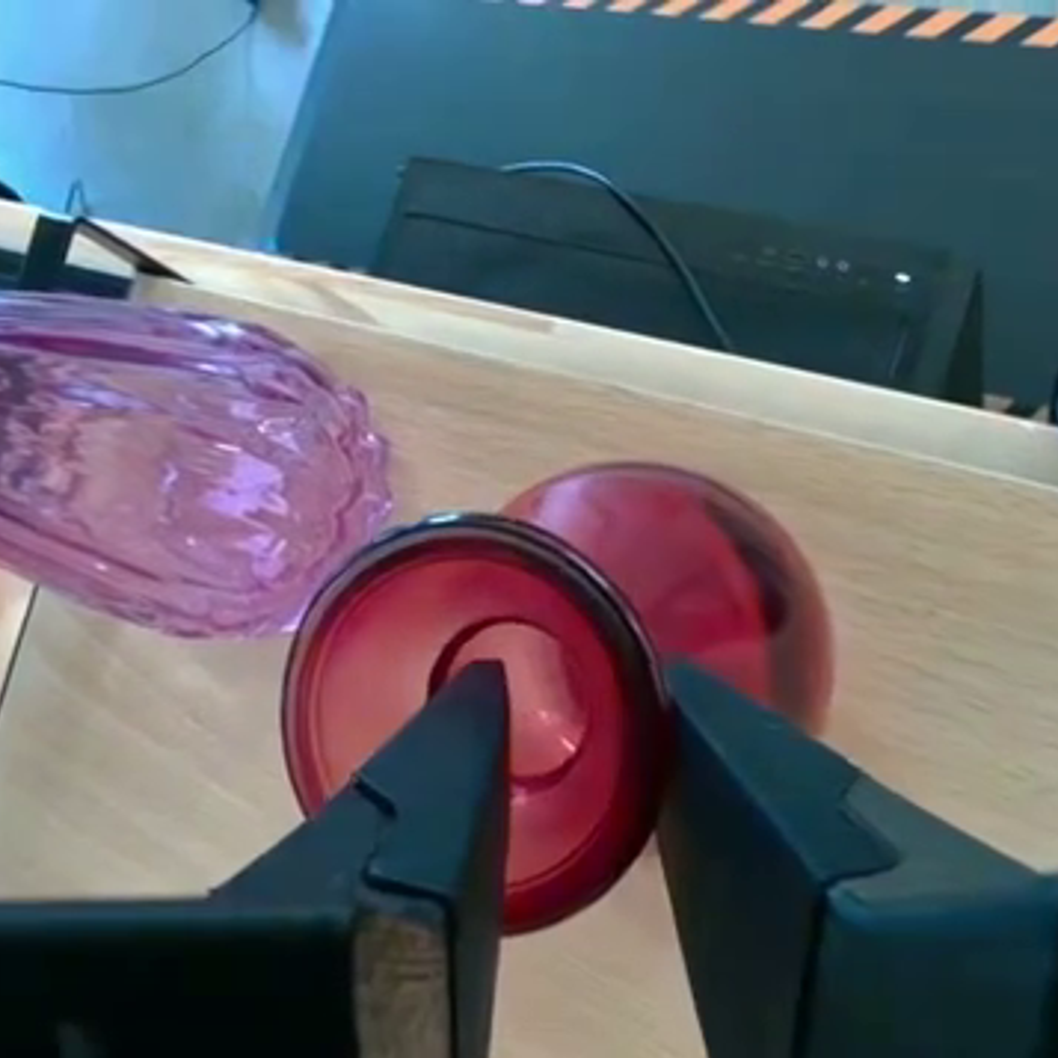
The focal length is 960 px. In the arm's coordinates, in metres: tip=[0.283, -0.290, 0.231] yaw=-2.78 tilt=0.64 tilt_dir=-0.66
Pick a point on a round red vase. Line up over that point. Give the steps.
Round red vase: at (564, 703)
Spot straight below the gripper: (581, 696)
Offset right in the image ~ 0.000 m
Offset up in the image ~ -0.001 m
Image right, in the arm's axes = (cos(yaw), sin(yaw)) = (cos(-2.78), sin(-2.78)) = (-0.935, -0.354)
Image up, in the arm's axes = (-sin(yaw), cos(yaw)) = (0.354, -0.935)
Move = offset right * image right + offset up * image up = 0.000 * (-0.935, -0.354) + (-0.001) * (0.354, -0.935) = (0.000, 0.001) m
Goal = tip + move = (0.283, -0.290) + (0.000, 0.001) = (0.283, -0.289) m
Distance to move = sqrt(0.000**2 + 0.001**2) = 0.001 m
Lined up already (within 0.02 m)? 0.001 < 0.02, so yes
